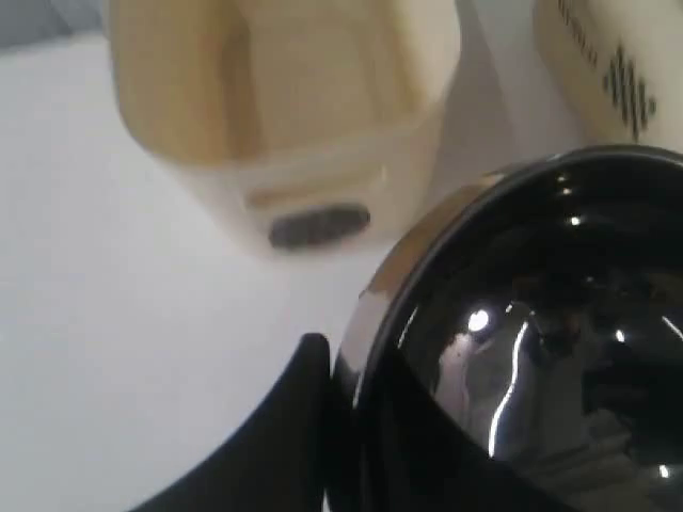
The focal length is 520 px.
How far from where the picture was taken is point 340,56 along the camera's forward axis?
1.489 ft

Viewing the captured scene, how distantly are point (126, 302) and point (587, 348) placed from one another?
340 millimetres

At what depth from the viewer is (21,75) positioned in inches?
19.59

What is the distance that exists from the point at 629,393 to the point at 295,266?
274 mm

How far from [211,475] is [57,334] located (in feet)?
1.255

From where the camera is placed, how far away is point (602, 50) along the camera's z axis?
0.339 m

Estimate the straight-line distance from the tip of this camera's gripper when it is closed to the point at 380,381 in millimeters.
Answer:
28

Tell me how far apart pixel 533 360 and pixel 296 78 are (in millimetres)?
362

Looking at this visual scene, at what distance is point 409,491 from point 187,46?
1.290 feet

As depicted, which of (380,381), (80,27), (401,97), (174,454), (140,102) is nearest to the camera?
(380,381)

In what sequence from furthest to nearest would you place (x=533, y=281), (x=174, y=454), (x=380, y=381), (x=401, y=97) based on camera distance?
(x=401, y=97)
(x=174, y=454)
(x=533, y=281)
(x=380, y=381)

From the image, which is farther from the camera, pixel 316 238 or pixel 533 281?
pixel 316 238

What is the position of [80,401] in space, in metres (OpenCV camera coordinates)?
(-0.181, 0.118, 0.371)

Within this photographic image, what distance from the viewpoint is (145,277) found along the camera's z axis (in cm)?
40.5

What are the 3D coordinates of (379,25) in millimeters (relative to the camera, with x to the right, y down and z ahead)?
(33, -175, 445)

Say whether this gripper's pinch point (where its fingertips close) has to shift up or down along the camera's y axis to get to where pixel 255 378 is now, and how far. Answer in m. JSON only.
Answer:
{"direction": "down", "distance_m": 0.069}

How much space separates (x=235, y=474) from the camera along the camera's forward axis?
0.217 feet

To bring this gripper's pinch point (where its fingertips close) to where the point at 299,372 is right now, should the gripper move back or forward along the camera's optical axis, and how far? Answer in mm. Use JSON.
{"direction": "back", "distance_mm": 23}

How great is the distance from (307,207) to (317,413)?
23.4cm

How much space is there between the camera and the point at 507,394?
145 millimetres

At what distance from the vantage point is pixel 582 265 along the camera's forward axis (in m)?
0.150

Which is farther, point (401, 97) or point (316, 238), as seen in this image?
point (401, 97)

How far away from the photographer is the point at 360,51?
0.449 meters

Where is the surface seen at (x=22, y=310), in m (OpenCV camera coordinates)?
(-0.241, 0.060, 0.403)

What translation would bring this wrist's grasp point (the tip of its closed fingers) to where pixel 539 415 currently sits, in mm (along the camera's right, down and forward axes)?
(53, 18, 25)

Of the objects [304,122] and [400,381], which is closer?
[400,381]

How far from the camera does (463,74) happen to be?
1.470ft
